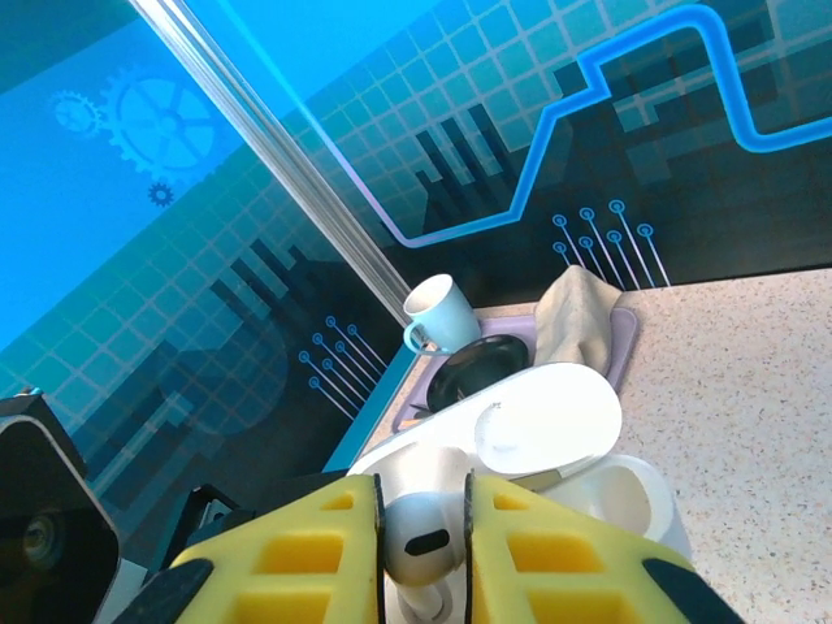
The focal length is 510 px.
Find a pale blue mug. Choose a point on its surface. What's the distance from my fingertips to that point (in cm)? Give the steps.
Where the fingertips would meet: at (425, 506), depth ~ 9.3 cm
Pale blue mug: at (437, 306), depth ~ 69.4 cm
Forward = object depth - fingertip depth = 69.4 - 9.3 = 60.1 cm
Right of the fingertips ~ 2.5 cm
Down from the fingertips ~ -5.0 cm
Straight-line distance = sqrt(forward**2 + right**2 + down**2) = sqrt(60.1**2 + 2.5**2 + (-5.0)**2) = 60.4 cm
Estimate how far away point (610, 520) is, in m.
0.096
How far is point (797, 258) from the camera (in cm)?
51.8
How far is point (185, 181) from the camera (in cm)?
67.6
